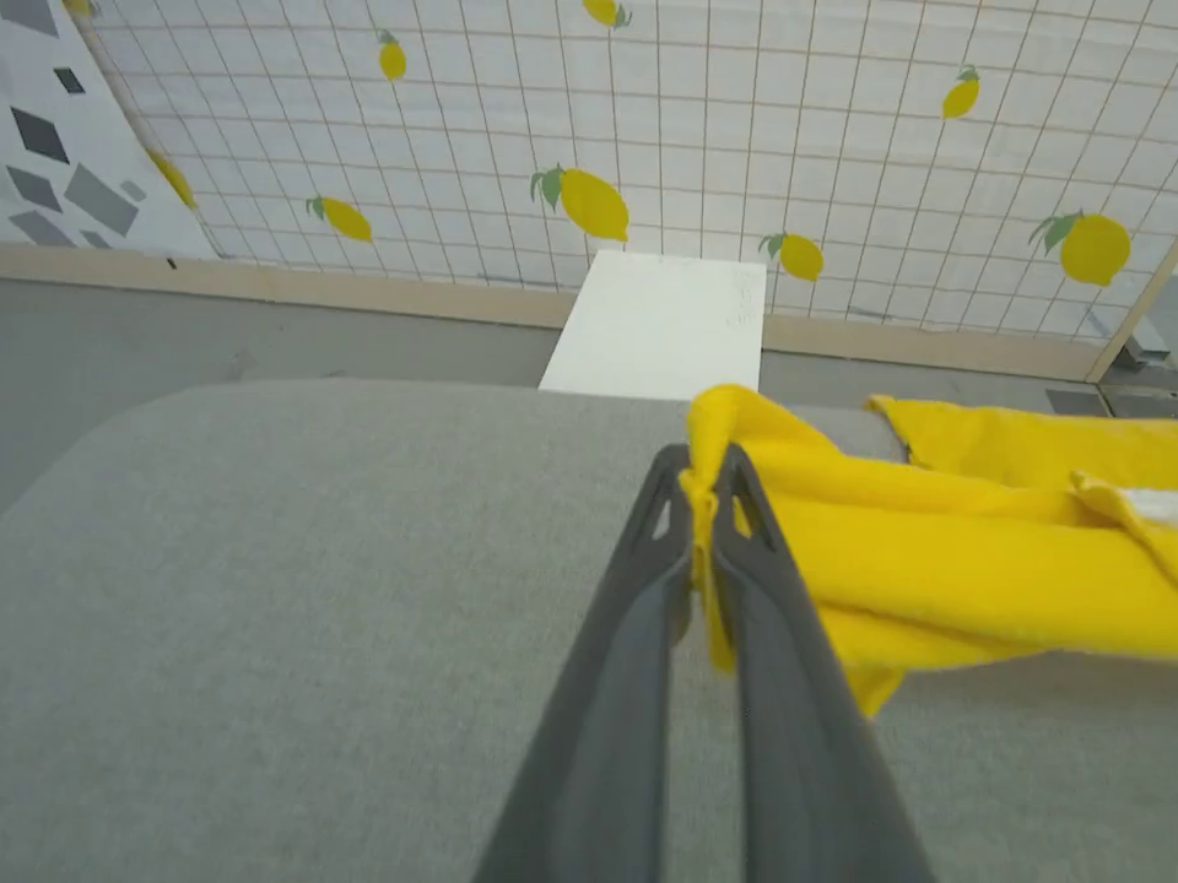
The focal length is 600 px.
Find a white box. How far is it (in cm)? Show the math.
Position in the image: (655, 325)
Edge pixels: (568, 319), (762, 335)
Size in pixels = √((762 − 568)² + (335 − 319)²) = 195 px
Physical size ≈ 21.8 cm
Distance = focal length × physical size ÷ size in pixels = 600 × 21.8 ÷ 195 = 67.1 cm
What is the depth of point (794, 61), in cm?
57.8
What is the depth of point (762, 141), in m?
0.639
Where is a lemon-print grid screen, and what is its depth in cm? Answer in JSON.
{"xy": [695, 149], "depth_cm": 65.4}
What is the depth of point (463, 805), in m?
0.167
